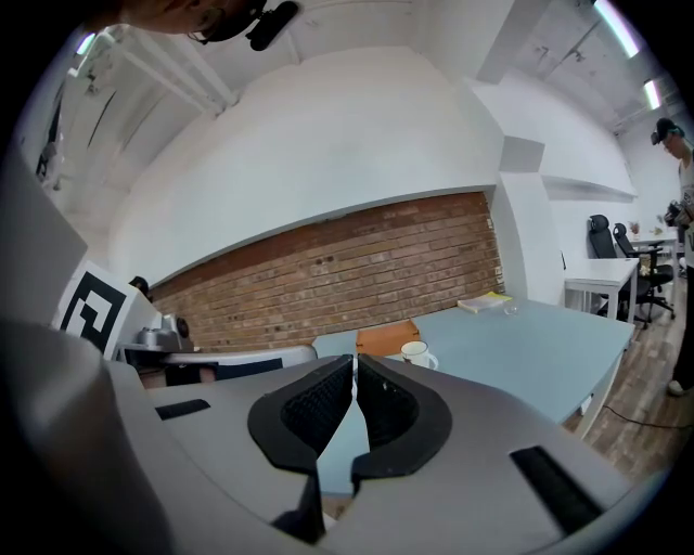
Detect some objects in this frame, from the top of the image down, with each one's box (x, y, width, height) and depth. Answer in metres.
1. book: [458, 292, 54, 21]; 0.734 m
2. white mug: [401, 341, 38, 29]; 0.400 m

